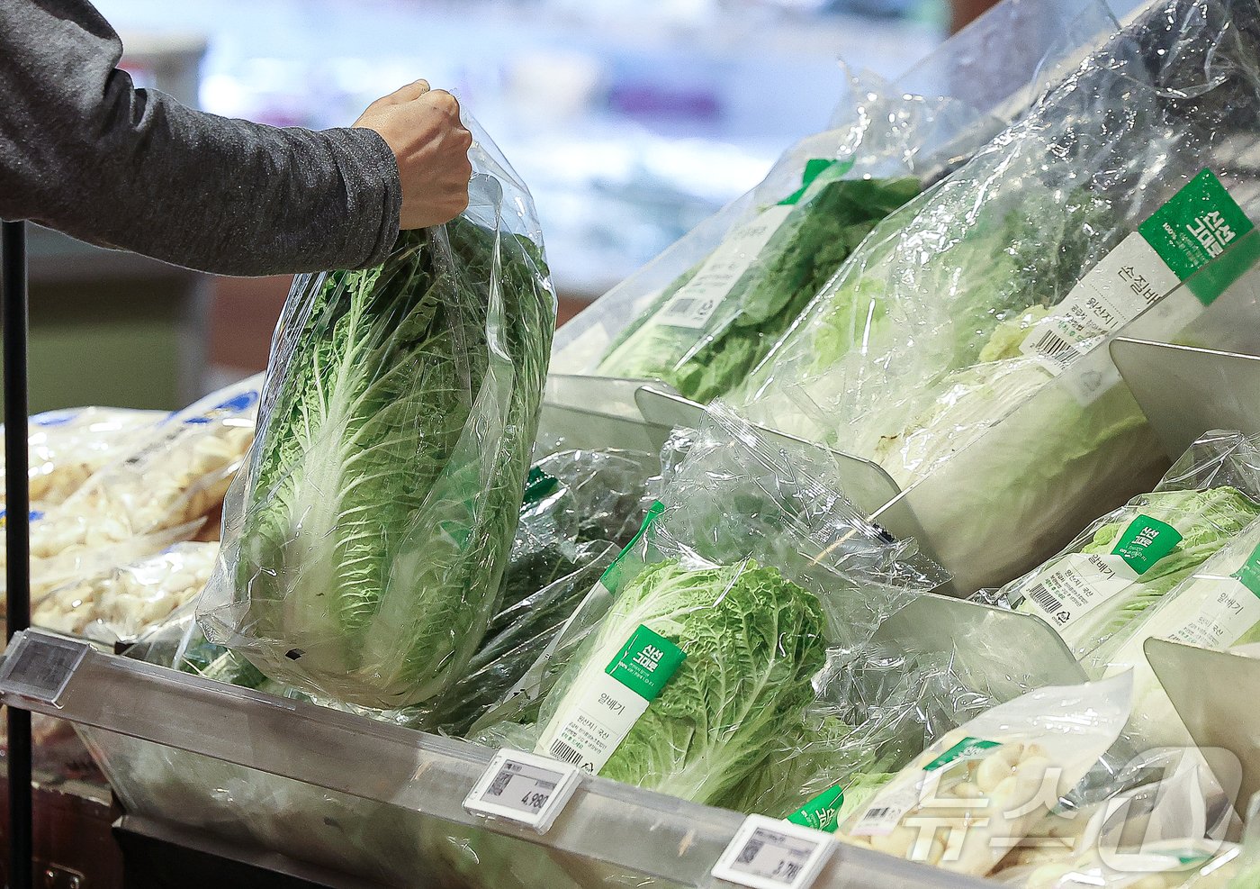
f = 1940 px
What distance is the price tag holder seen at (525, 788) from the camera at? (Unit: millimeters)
That's 1192 mm.
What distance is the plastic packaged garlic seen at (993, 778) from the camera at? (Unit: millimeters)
That's 1145 mm.
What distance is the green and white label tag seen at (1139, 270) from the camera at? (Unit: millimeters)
That's 1477 mm.
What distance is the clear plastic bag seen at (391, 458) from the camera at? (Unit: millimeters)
That's 1313 mm.
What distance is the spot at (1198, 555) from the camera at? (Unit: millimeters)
That's 1362 mm.
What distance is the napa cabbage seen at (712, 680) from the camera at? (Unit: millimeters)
That's 1245 mm.
